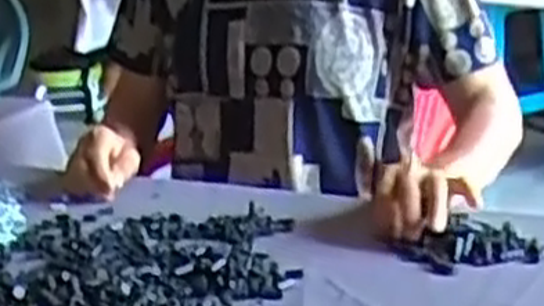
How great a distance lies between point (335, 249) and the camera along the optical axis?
0.938 meters

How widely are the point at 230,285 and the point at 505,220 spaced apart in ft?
0.987

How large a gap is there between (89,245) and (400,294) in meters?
0.281

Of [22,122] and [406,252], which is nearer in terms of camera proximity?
[406,252]

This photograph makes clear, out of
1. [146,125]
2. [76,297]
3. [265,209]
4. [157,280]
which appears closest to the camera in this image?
[76,297]

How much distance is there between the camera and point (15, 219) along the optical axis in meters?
1.015

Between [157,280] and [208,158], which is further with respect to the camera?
[208,158]

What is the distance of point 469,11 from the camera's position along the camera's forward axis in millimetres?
1156

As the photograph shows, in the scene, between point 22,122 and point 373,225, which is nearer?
point 373,225

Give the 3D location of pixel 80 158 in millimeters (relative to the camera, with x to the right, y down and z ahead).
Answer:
(-194, 6, 1066)

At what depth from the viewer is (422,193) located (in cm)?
96.0

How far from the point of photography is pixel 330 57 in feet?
3.743

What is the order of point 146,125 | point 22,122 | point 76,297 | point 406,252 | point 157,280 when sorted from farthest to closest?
point 22,122 → point 146,125 → point 406,252 → point 157,280 → point 76,297

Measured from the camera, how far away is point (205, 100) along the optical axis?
47.24 inches

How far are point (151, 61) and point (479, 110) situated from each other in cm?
38.2

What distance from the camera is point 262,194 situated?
1084 millimetres

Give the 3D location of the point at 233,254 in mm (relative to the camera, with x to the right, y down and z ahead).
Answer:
(-34, 88, 914)

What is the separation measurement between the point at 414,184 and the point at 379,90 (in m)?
0.253

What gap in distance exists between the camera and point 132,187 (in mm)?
1103

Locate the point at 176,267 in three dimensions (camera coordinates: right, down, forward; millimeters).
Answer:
(-79, 96, 874)

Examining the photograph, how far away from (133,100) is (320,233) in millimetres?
407

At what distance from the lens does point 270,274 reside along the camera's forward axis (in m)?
0.873

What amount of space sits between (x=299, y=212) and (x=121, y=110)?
388 millimetres
